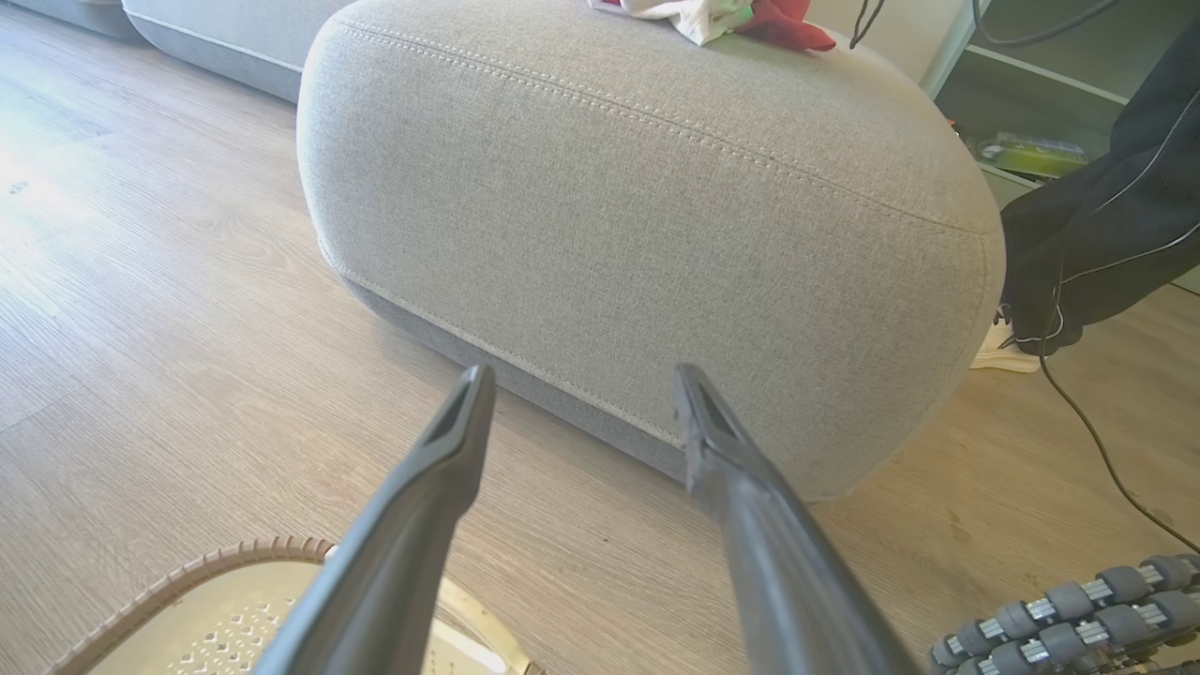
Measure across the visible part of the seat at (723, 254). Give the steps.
Real span ~ 54.0 cm
Endpoints: (303, 185), (996, 300)
Span in the image = sqrt((996 - 303)**2 + (300 - 185)**2) = 702 px
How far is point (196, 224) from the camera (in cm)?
65.1
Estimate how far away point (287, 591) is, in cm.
23.8
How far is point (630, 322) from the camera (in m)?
0.326
